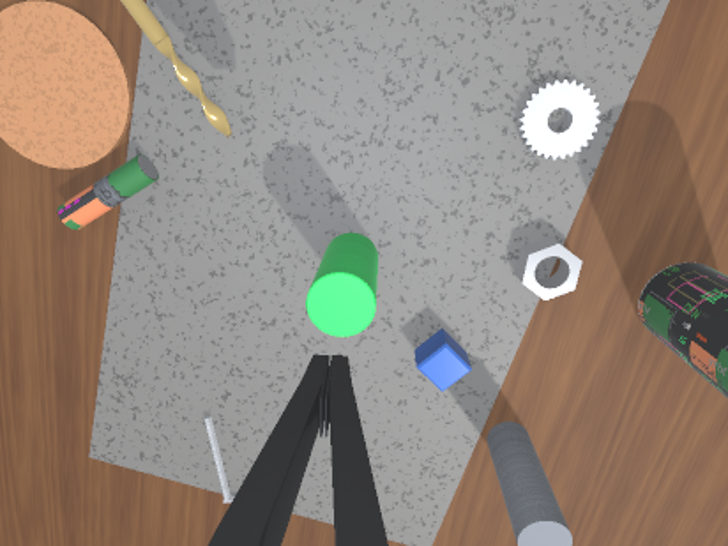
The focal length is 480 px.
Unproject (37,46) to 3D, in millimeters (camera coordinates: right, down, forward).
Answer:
(-194, -134, 274)

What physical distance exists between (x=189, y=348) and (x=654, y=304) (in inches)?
12.02

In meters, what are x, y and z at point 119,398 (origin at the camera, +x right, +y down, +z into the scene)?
(-0.184, 0.094, 0.358)

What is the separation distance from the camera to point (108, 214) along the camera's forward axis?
0.311 m

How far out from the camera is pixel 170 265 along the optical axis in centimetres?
32.0

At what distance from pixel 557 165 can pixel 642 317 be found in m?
0.113

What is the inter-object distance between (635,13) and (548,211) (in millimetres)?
115

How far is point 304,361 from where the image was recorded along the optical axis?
34.0 centimetres

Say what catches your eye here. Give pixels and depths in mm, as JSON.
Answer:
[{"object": "gear", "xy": [576, 122], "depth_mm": 272}, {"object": "cube", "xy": [442, 359], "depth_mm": 306}, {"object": "cylinder", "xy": [345, 287], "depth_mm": 236}, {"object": "nut", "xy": [559, 278], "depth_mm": 302}, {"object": "battery", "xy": [108, 191], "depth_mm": 286}]

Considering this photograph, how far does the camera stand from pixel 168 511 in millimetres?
393

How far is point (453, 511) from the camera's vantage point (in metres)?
0.379

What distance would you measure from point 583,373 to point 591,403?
0.025 m

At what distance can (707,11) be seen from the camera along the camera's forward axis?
257 mm

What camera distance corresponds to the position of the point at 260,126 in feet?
0.942

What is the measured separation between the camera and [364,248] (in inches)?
11.17
